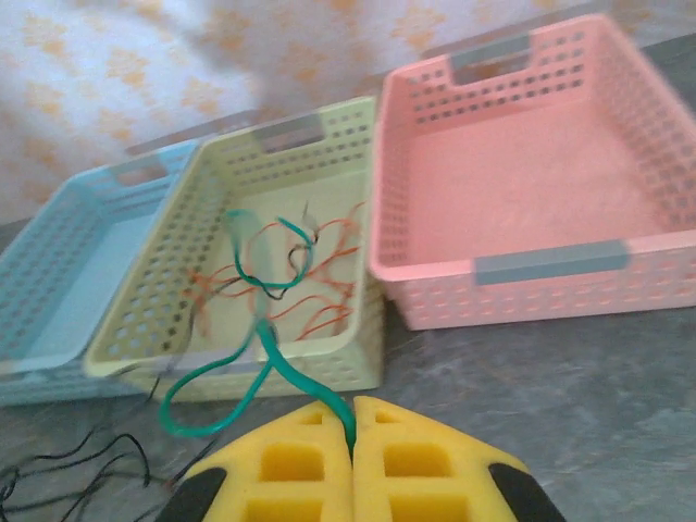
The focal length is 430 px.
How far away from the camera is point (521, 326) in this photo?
0.303 meters

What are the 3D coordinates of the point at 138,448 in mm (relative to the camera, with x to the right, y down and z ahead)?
(-171, 153, 337)

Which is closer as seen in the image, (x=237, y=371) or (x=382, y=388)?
(x=237, y=371)

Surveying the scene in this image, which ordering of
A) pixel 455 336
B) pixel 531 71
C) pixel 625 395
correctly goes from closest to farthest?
1. pixel 625 395
2. pixel 455 336
3. pixel 531 71

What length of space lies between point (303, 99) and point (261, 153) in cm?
11.7

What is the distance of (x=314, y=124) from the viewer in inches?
17.84

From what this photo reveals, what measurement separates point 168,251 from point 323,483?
38.2 centimetres

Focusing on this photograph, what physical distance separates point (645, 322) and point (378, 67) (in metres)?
0.398

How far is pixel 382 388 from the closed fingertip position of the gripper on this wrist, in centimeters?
22.1

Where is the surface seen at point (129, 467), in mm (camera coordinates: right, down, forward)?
(-174, 164, 329)

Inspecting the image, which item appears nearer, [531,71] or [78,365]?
[78,365]

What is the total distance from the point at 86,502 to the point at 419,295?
297mm

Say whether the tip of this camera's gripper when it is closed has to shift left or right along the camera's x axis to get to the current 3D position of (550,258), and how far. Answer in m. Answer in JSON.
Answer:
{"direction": "right", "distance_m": 0.109}

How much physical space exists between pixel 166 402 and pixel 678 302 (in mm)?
380

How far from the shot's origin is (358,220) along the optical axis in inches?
16.95

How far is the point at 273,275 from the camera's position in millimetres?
417

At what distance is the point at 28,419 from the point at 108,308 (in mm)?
175

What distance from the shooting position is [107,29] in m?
0.499

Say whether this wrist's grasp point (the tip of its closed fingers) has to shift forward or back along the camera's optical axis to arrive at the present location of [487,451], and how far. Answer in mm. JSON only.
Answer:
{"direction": "back", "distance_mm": 26}

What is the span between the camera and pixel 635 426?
24.0 centimetres

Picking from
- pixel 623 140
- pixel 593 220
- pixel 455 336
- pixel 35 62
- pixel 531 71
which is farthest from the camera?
pixel 35 62

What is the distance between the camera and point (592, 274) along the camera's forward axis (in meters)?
0.246

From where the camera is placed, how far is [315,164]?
488 mm

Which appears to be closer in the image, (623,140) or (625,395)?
(625,395)

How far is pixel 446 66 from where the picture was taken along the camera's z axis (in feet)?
1.443

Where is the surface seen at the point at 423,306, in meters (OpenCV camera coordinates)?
(0.049, 0.033, 0.293)

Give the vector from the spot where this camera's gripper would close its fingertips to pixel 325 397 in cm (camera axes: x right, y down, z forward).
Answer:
(-0.6, -0.7, -0.6)
